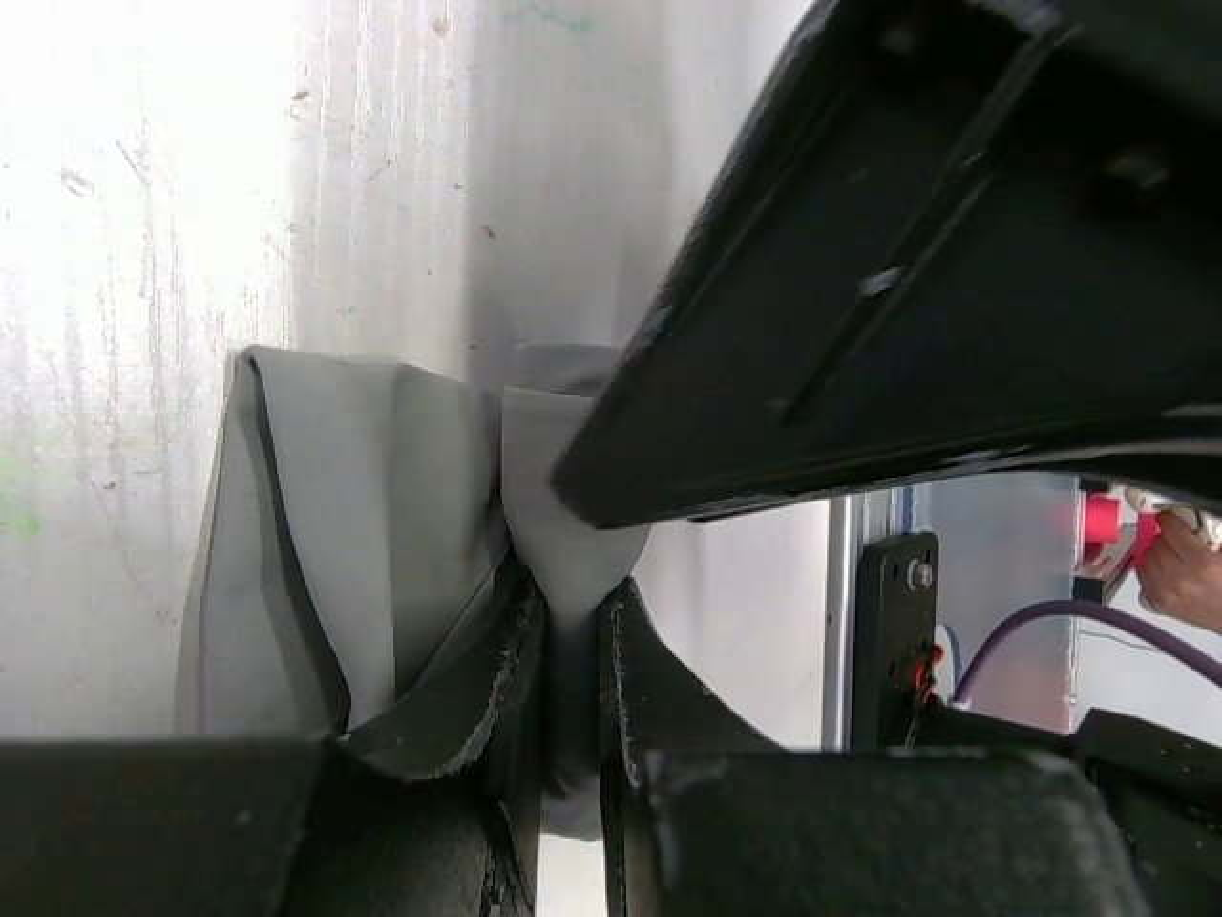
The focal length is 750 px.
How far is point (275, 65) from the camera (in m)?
0.11
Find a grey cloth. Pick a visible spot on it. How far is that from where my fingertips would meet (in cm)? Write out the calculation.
Where the fingertips would meet: pixel (582, 588), depth ≈ 14.8 cm
Grey cloth: pixel (358, 533), depth ≈ 11.6 cm
Forward = object depth − fingertip depth = 11.6 − 14.8 = -3.2 cm
Right of the fingertips ≈ -3.3 cm
Down from the fingertips ≈ -1.4 cm
Total distance = √(forward² + right² + down²) = √((-3.2)² + (-3.3)² + (-1.4)²) = 4.8 cm
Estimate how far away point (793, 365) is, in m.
0.10
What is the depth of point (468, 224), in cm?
13.9
